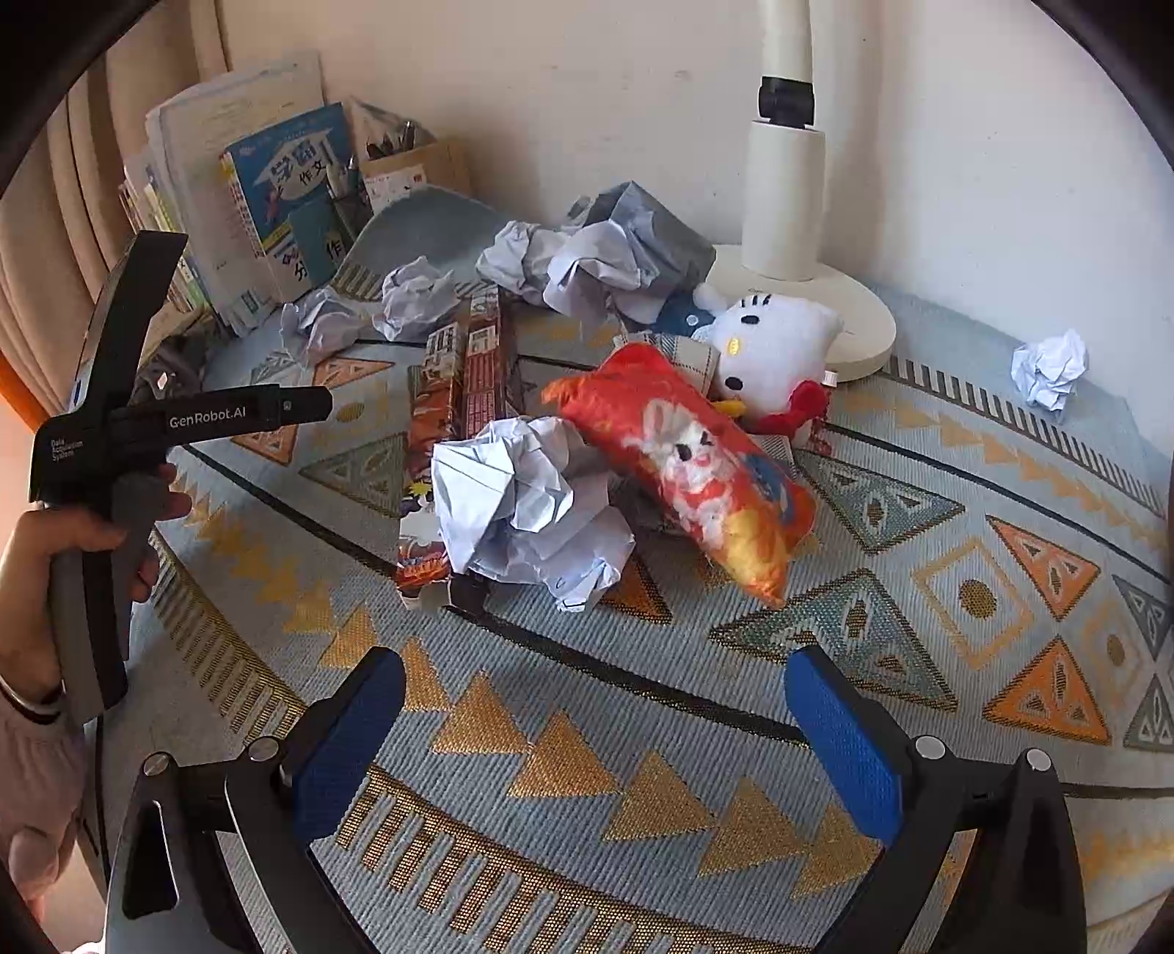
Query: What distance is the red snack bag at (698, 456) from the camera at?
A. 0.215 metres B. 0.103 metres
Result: B.
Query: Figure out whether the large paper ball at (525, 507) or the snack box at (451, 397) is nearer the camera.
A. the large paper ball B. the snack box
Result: A.
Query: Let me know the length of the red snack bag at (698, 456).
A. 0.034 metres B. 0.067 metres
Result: B.
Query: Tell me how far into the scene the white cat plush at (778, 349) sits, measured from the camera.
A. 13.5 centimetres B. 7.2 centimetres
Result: A.
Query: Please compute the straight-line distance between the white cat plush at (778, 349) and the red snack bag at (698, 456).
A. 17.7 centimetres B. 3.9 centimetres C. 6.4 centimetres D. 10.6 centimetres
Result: C.
